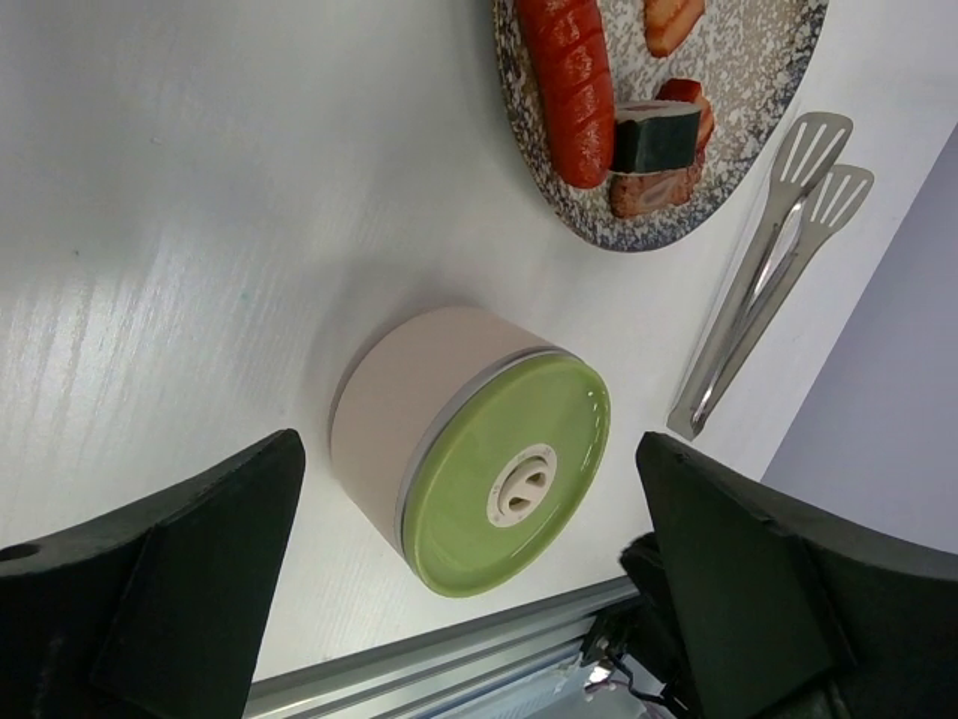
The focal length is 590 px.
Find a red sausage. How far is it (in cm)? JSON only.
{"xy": [563, 33], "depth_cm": 21.1}
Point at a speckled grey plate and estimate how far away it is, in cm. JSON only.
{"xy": [750, 48], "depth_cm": 33.8}
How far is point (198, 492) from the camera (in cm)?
9.8
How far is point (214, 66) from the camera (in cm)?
17.1
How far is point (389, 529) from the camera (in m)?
0.22
